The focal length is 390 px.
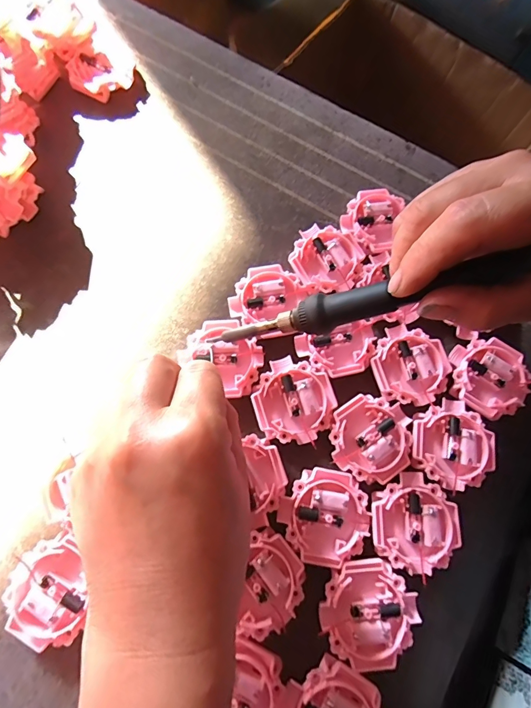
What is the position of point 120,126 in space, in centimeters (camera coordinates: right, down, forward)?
(-12.1, -19.1, 32.1)

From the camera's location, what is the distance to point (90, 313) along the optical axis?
0.925ft

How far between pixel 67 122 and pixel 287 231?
0.21 metres

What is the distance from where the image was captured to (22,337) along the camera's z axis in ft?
0.91

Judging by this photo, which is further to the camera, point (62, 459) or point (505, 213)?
point (62, 459)

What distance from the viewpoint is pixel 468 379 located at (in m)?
0.26

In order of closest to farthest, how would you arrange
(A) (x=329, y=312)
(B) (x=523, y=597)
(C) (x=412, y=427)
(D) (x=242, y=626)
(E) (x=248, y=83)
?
(A) (x=329, y=312) < (D) (x=242, y=626) < (C) (x=412, y=427) < (B) (x=523, y=597) < (E) (x=248, y=83)

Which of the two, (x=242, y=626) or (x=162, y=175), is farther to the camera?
(x=162, y=175)

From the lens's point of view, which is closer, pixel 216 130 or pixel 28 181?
pixel 28 181

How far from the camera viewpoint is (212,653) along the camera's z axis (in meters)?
0.16

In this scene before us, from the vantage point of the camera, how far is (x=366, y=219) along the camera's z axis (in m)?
0.29

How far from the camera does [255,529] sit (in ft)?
0.79

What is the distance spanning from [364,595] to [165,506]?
15.1 cm

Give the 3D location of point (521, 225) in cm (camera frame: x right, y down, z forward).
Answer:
(10.3, -5.2, 15.0)

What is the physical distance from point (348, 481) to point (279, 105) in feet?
1.02

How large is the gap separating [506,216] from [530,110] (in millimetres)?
675

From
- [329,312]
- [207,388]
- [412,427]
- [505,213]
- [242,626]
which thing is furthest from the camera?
[412,427]

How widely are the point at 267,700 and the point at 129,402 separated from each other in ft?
0.58

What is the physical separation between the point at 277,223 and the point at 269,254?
0.03 metres

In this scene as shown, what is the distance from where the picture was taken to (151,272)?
11.39 inches

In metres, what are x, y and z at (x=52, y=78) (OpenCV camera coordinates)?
(-0.179, -0.233, 0.321)

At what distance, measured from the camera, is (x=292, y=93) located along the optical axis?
33.4 cm

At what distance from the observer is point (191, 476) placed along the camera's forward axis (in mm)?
158
